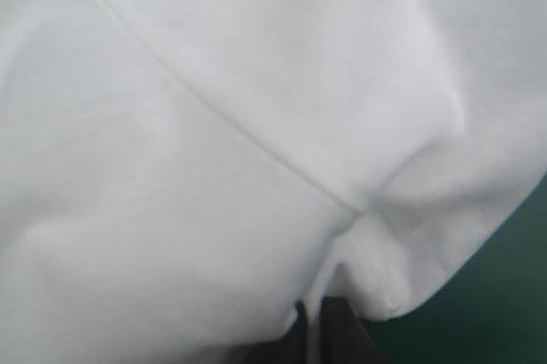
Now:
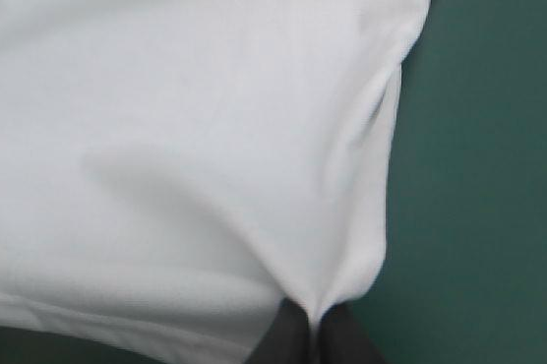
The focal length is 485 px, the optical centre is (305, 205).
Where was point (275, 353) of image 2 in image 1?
on the gripper
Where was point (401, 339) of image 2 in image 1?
out of view
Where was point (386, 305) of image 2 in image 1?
out of view
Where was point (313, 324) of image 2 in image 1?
on the gripper
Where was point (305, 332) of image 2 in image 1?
on the gripper
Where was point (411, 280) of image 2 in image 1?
out of view
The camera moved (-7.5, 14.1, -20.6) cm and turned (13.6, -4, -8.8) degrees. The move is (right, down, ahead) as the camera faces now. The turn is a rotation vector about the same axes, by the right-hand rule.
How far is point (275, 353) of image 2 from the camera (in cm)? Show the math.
In image 1: it moves with the camera, so can't triangulate
Depth by eye ≈ 9.1 cm
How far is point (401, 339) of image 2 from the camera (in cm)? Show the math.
In image 1: out of view, so can't triangulate
Depth by eye ≈ 29.5 cm
